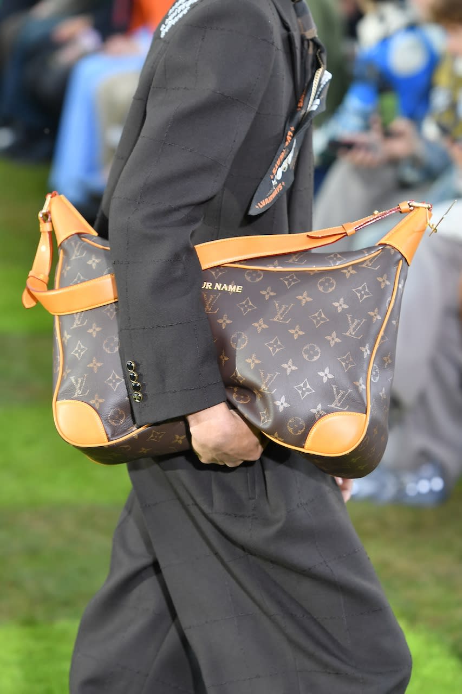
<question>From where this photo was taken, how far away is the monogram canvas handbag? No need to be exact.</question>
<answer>about 6 feet</answer>
